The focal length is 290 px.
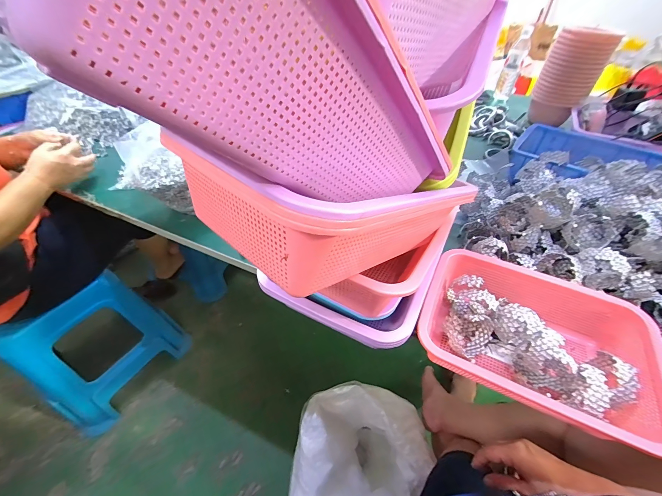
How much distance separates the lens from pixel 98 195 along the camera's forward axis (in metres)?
0.663

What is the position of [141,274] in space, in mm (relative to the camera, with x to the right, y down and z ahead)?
(-846, 117, 1297)

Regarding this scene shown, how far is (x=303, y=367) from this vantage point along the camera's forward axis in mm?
1105

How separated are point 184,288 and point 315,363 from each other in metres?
0.711

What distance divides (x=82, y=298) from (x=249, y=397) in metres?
0.604

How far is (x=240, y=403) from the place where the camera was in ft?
3.341

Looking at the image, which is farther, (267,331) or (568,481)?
(267,331)

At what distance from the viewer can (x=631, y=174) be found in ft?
1.555

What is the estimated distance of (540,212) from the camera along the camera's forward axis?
0.463 m

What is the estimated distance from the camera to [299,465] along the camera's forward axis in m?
0.653

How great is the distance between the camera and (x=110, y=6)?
0.084 meters

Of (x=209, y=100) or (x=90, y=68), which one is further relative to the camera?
(x=209, y=100)

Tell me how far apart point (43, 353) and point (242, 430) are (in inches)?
23.44

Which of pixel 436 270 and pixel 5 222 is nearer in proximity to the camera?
pixel 436 270

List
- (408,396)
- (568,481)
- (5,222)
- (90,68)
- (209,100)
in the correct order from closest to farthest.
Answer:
(90,68) → (209,100) → (568,481) → (5,222) → (408,396)

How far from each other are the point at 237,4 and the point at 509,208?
568 millimetres

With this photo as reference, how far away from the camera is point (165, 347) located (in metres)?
1.024

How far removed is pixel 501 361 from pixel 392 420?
0.347 meters

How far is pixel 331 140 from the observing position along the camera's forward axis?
16.4cm

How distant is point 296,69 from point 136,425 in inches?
48.48

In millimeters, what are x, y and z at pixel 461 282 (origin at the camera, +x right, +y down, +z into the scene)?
(194, 52, 433)

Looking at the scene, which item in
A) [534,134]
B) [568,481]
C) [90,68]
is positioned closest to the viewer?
[90,68]

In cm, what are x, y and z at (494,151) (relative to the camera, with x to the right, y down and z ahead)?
(45.2, -26.6, 80.6)
